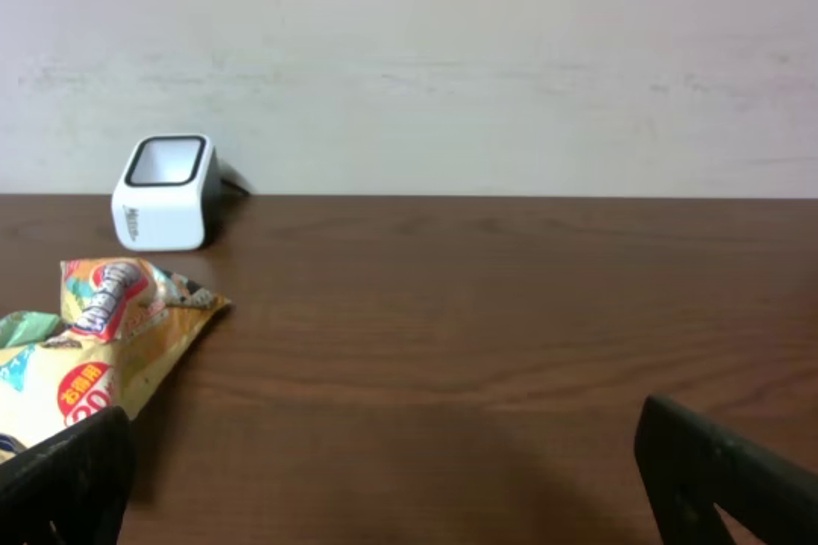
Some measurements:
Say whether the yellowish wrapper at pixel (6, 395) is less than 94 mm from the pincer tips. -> no
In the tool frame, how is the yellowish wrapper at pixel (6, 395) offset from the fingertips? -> left by 173 mm; down by 76 mm; forward by 109 mm
